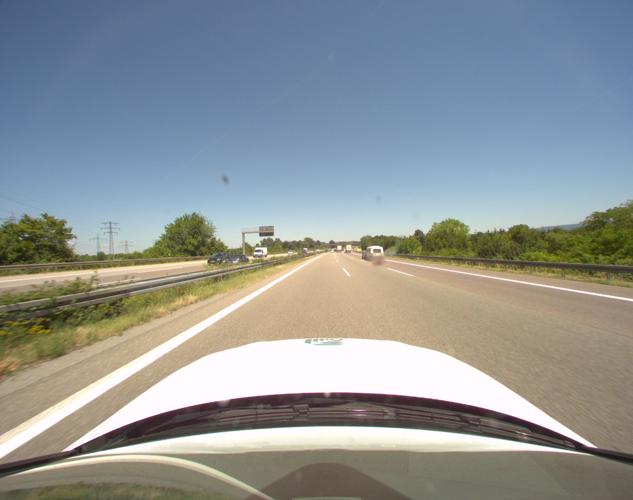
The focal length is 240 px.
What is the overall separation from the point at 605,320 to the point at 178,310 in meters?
10.0

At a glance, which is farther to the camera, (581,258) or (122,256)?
(122,256)

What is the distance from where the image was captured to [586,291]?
27.4ft

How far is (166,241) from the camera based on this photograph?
43.1 metres

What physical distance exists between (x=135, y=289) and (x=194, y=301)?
1604 mm

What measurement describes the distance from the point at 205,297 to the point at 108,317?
8.95 feet

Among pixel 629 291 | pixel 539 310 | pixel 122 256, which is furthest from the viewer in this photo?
pixel 122 256

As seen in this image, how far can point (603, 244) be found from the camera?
1462 cm

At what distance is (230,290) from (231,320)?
4590 millimetres

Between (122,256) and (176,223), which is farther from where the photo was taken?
(176,223)

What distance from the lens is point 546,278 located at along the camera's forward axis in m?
12.0

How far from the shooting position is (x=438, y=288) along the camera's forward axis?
30.5 feet

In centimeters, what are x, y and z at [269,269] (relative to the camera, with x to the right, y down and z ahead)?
(-388, 153, 1785)

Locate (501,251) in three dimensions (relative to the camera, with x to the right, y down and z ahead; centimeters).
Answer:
(1732, 23, 2273)

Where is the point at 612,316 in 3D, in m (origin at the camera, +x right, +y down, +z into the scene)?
(6.45, 1.49, 5.25)

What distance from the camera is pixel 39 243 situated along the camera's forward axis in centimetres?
2303

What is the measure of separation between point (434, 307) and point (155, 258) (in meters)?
42.2

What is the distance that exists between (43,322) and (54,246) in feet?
93.7

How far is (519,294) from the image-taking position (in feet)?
26.3

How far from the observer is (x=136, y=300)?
6.46 meters

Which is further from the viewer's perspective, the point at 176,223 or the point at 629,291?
the point at 176,223

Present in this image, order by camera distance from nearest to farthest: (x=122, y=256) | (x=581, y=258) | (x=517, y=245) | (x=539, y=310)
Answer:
(x=539, y=310) → (x=581, y=258) → (x=517, y=245) → (x=122, y=256)

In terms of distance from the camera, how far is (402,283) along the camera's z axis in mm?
10662
